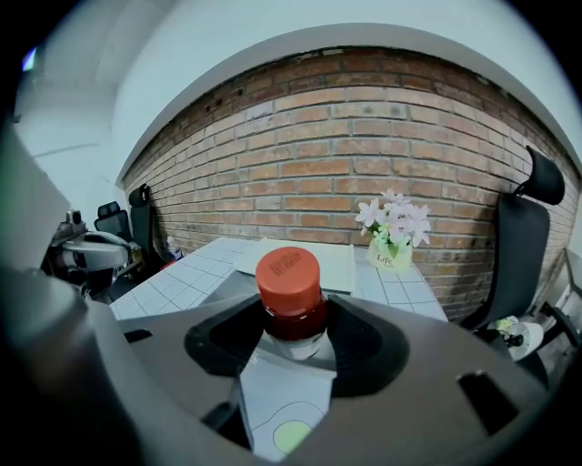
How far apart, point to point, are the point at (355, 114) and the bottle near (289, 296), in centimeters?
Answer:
roughly 50 cm
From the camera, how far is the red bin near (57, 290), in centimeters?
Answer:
I don't see any red bin in this image.
